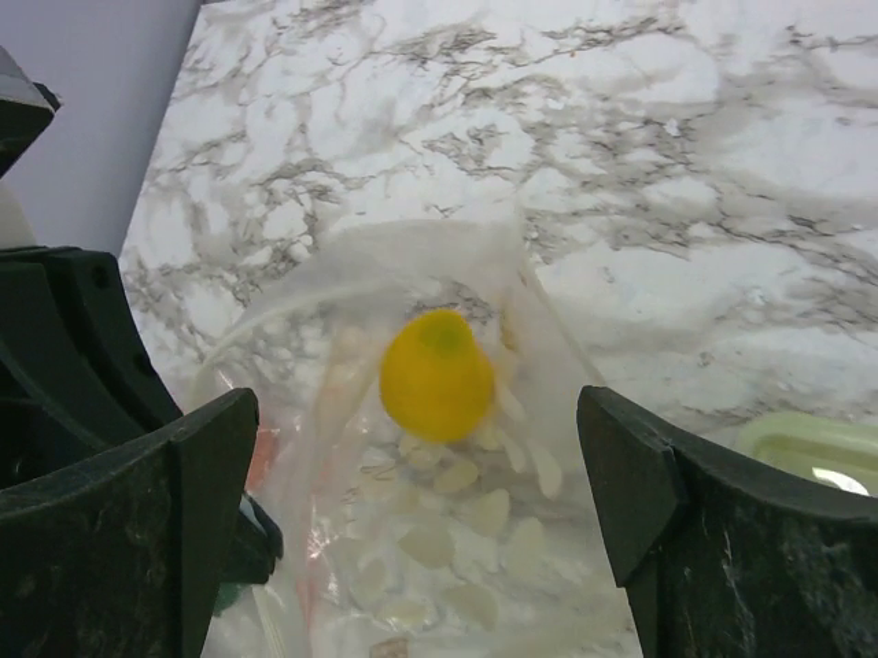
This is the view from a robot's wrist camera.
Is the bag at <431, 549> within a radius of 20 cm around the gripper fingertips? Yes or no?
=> No.
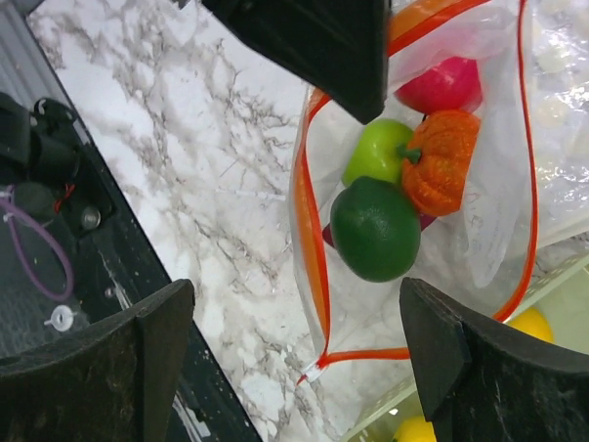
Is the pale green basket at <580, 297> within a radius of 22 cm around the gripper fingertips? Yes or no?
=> No.
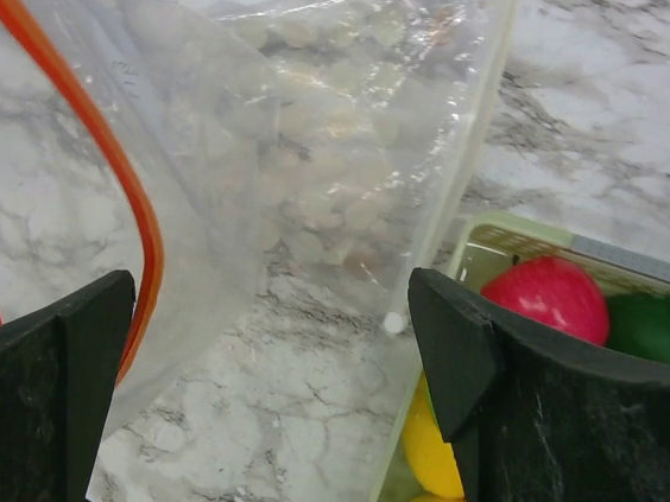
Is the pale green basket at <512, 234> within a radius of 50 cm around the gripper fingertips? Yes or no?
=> Yes.
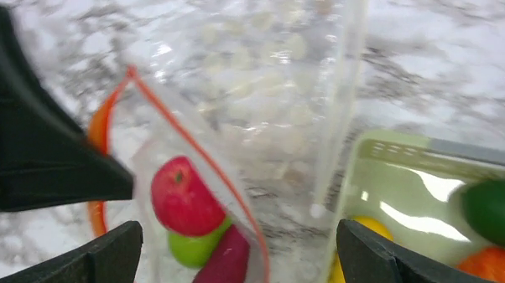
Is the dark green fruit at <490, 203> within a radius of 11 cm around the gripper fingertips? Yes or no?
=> No.
